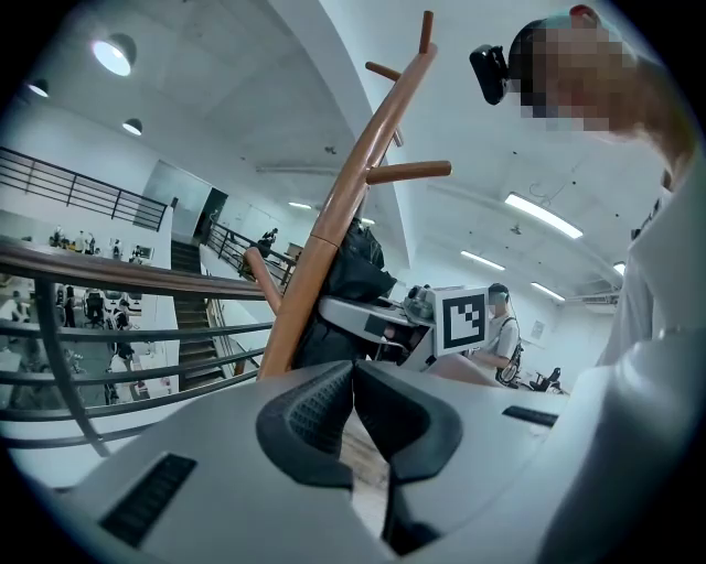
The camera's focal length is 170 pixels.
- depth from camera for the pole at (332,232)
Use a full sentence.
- The image puts the pole at (332,232) at a depth of 161 millimeters.
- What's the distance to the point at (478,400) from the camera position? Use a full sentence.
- The depth of the point at (478,400) is 50 millimeters.
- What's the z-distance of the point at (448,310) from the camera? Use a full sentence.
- Judging by eye, the point at (448,310) is 147 millimeters from the camera.
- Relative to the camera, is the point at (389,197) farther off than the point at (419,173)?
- Yes
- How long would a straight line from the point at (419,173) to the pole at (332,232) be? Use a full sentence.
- The distance of the point at (419,173) from the pole at (332,232) is about 113 millimeters.
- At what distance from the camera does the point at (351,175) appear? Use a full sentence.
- Seen from the camera, the point at (351,175) lies at a depth of 159 millimeters.
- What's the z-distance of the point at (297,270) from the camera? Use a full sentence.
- The range from the camera to the point at (297,270) is 164 millimeters.
